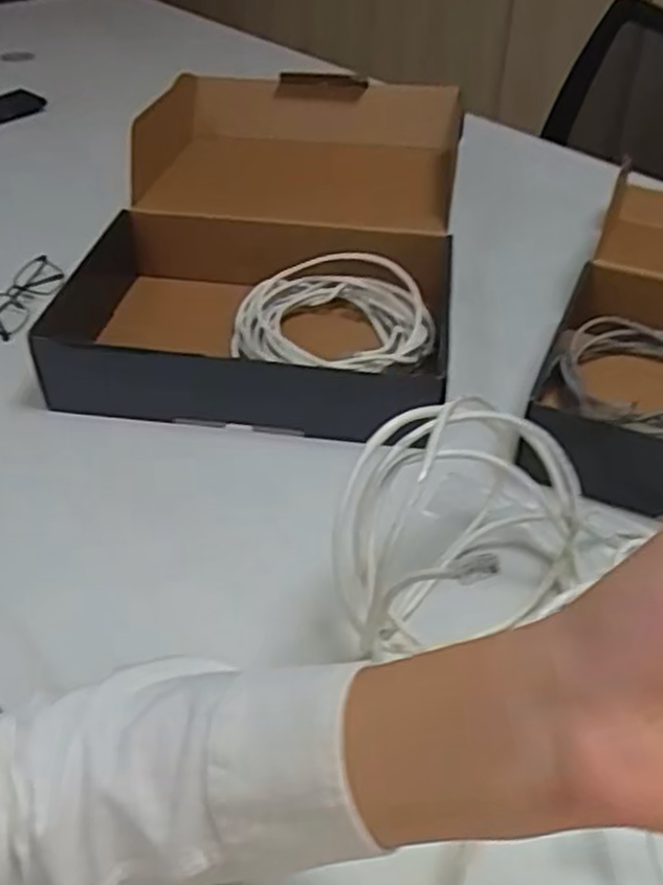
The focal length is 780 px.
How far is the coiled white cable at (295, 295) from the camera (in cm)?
74.7
